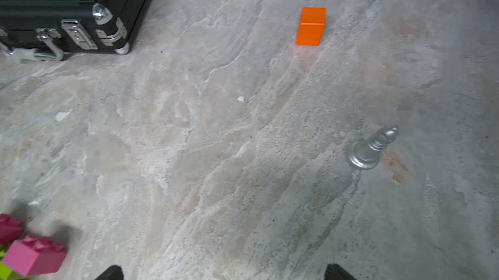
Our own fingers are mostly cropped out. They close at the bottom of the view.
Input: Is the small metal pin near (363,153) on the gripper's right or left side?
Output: right
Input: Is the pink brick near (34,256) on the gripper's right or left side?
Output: left
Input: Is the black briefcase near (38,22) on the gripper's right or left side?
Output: left
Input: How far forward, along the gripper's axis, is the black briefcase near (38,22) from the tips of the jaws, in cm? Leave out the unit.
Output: 26.4
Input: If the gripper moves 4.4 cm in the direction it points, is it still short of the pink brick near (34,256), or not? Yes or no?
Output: Yes
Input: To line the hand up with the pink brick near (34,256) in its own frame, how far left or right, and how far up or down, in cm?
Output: 17.2 to the left / 6.7 down
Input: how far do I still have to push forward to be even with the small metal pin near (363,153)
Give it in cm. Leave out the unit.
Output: 12.3
